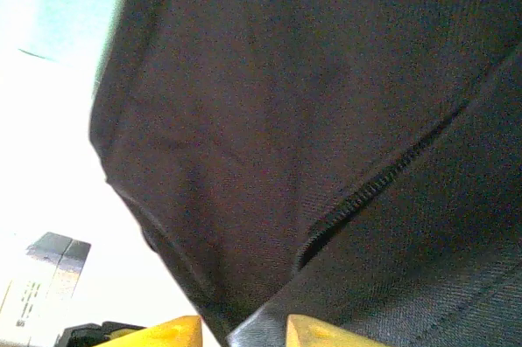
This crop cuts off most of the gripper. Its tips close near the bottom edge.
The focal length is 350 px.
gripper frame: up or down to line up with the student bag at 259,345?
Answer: down
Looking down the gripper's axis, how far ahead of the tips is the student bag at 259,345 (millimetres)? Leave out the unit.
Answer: 52
